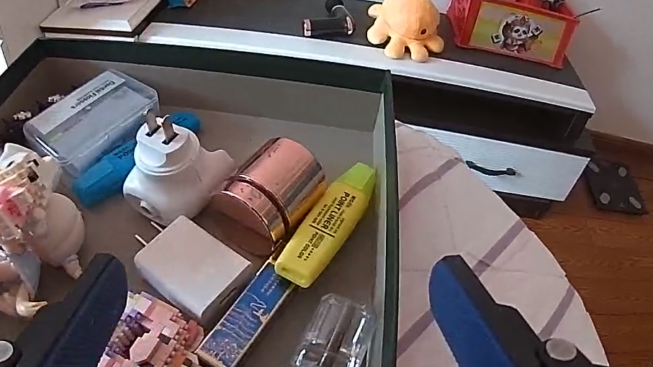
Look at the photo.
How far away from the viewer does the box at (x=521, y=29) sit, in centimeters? 99.3 cm
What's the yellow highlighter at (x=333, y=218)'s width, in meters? 0.025 m
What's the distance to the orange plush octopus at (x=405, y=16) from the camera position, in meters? 0.973 m
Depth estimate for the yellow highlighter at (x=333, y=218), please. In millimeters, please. 238 mm
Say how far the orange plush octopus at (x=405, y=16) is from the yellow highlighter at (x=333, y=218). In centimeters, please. 85.3 cm
